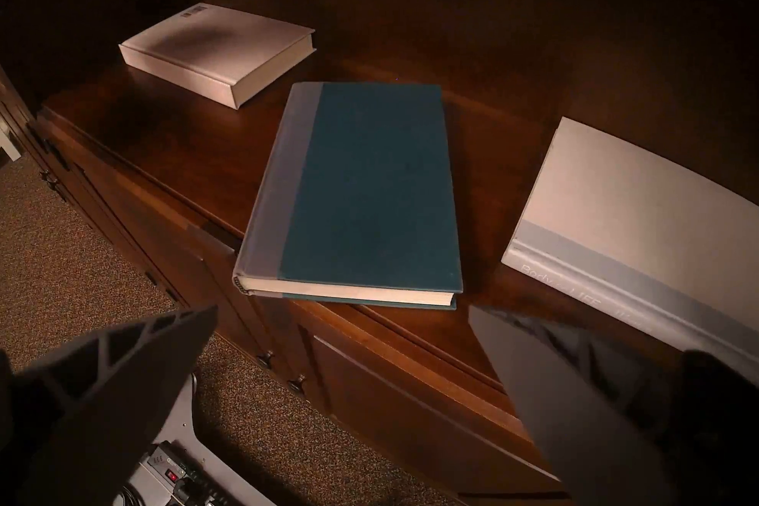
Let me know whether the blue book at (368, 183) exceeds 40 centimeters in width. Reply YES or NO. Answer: NO
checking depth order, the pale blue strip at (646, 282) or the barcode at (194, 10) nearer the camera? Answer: Going with the pale blue strip.
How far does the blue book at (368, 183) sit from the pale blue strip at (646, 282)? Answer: About 22.8 centimeters.
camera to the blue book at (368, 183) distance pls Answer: That's 30.8 centimeters.
